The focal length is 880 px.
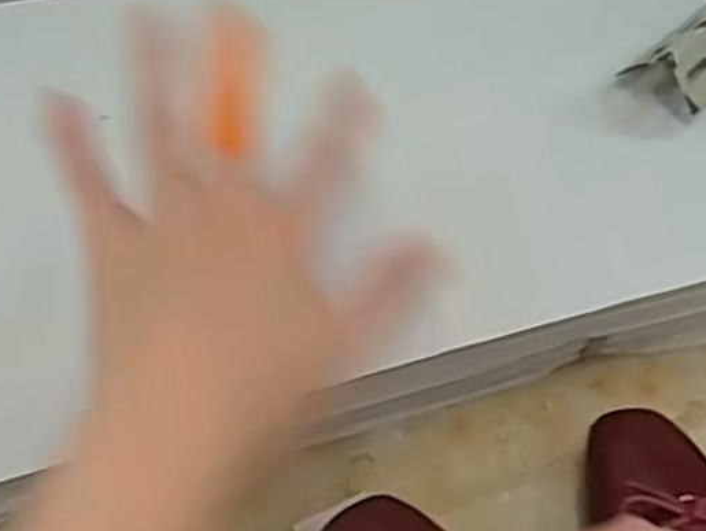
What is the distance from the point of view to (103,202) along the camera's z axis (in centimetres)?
31.7

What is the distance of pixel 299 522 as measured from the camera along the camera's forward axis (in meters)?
0.427

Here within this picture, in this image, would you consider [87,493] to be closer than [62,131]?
Yes

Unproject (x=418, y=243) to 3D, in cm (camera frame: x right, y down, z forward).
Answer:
(2.5, -0.9, 32.8)

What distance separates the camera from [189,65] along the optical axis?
13.27 inches

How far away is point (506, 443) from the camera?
0.451 m

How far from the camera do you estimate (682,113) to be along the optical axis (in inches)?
17.34

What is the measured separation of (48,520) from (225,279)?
9.0 centimetres

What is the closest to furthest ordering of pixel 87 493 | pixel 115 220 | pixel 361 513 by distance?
1. pixel 87 493
2. pixel 115 220
3. pixel 361 513

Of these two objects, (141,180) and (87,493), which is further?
(141,180)

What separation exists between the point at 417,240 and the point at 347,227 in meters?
0.027

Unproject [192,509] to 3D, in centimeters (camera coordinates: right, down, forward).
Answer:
(-4.8, 7.4, 28.0)

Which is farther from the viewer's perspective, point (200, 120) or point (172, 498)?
point (200, 120)

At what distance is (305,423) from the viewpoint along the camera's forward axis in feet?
1.015

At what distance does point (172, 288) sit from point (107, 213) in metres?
0.040

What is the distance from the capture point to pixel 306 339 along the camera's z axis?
30.9 cm

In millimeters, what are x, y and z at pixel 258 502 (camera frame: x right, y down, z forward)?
(-43, 109, 423)

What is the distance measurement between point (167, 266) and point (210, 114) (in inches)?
2.52

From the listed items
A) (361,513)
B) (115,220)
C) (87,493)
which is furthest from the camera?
(361,513)

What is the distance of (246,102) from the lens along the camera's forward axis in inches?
13.15

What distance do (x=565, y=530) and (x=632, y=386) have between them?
86 mm

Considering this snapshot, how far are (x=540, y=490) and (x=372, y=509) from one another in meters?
0.086

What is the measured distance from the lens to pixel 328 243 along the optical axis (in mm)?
318
